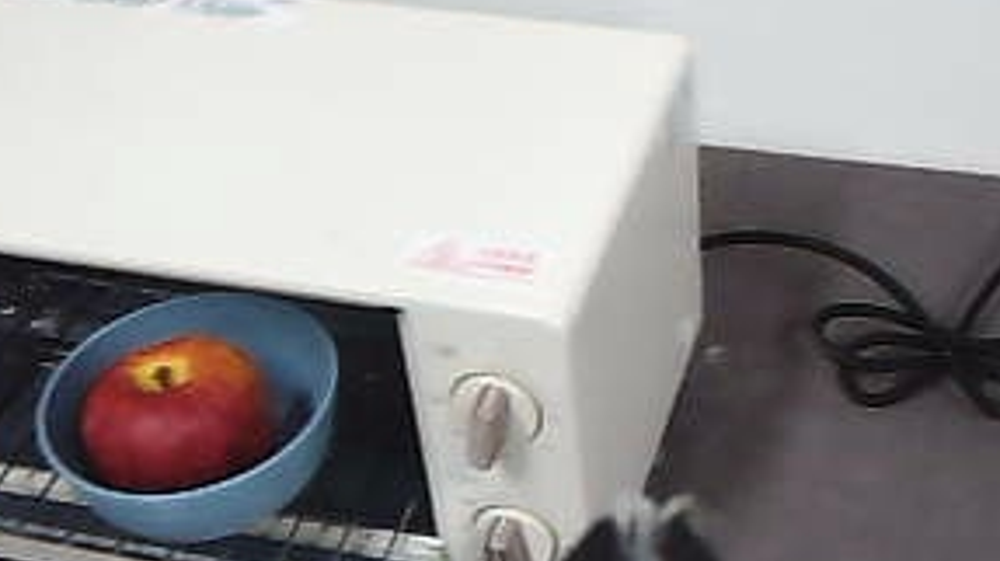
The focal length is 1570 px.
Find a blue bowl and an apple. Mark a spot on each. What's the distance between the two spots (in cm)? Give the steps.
Blue bowl: pixel (287, 343), depth ≈ 64.3 cm
Apple: pixel (179, 416), depth ≈ 61.3 cm
Offset across the image ≈ 4.4 cm
Depth offset = 64.3 - 61.3 = 3.0 cm
Total distance = √(offset across the image² + depth offset²) = √(4.4² + 3.0²) = 5.3 cm
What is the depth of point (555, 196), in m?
0.62
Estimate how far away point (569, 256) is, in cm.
58.9
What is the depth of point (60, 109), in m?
0.67
